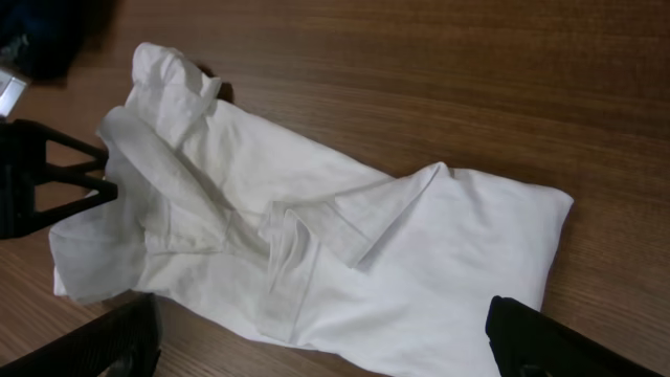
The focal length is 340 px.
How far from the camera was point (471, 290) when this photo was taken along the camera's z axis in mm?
229

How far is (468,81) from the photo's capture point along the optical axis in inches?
10.57

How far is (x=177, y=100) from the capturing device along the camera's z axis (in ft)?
1.058

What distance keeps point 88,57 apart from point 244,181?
30.8 centimetres

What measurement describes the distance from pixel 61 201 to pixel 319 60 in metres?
0.359

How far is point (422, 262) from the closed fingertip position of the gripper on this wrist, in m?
0.159

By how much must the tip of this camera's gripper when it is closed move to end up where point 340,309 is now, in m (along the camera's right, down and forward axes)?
(0.007, 0.059, 0.167)

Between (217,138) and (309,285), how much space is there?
0.547ft

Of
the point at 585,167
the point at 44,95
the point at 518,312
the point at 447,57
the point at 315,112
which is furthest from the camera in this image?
the point at 44,95

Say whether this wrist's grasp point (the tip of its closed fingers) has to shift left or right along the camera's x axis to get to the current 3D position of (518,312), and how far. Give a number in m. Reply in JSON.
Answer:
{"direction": "right", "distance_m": 0.046}

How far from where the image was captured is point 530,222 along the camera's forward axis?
0.215 meters

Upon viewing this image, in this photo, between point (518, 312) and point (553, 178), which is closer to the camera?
point (518, 312)

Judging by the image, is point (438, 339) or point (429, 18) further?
point (429, 18)

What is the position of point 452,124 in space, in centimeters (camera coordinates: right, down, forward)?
(9.6, -5.0, 26.8)

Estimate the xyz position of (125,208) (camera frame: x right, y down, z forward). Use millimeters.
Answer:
(-202, 21, 329)

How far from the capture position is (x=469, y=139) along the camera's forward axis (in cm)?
26.2

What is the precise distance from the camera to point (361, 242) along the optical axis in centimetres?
25.1

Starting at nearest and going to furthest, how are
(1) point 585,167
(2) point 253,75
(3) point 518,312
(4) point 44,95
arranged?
(3) point 518,312
(1) point 585,167
(2) point 253,75
(4) point 44,95

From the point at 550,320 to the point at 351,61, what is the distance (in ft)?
0.894

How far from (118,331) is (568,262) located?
10.24 inches

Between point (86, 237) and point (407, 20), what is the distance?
14.31 inches

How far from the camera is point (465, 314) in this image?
23.0 centimetres

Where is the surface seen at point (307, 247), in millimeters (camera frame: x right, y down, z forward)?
(-20, 49, 279)

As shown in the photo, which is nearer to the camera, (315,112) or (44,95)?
(315,112)

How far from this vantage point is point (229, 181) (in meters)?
0.320

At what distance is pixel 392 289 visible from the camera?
246mm

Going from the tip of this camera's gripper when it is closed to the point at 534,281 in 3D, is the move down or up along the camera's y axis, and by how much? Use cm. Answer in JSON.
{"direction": "down", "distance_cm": 2.5}
